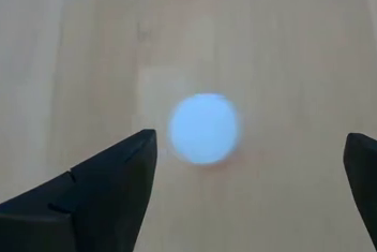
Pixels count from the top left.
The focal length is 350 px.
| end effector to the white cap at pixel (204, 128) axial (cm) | 1.7 |
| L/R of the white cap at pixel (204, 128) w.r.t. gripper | left |
